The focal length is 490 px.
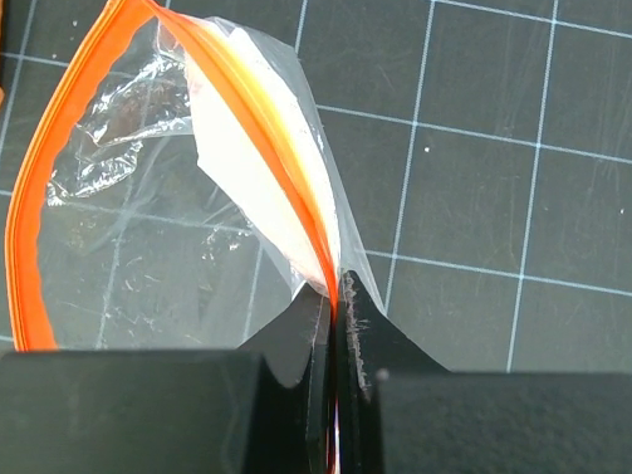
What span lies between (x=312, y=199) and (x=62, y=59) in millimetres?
364

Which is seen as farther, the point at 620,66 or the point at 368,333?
the point at 620,66

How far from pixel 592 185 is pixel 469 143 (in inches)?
4.29

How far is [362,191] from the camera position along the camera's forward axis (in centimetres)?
39.1

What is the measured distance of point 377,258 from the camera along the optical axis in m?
0.388

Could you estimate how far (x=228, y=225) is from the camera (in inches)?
15.29

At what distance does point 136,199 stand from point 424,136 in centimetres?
23.5

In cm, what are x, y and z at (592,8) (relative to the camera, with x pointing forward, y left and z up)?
(40.0, -23.7, 19.6)

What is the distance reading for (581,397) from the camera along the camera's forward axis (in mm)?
33

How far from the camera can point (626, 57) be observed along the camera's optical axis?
39.8cm

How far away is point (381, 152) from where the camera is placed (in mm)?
393

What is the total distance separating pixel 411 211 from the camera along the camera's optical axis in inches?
15.37

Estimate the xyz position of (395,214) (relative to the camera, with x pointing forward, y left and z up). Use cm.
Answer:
(39.0, -6.3, 1.8)

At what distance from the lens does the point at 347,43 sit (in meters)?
0.397

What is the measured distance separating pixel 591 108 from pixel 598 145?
31 mm

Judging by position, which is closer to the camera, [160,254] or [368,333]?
[368,333]

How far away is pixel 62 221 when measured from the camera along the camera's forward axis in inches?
15.39

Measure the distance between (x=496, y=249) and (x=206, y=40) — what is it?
1.048 ft

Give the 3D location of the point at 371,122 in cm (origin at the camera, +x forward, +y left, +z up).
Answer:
(39.4, -4.5, 9.2)

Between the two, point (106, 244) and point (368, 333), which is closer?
point (368, 333)

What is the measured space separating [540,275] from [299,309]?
336 mm
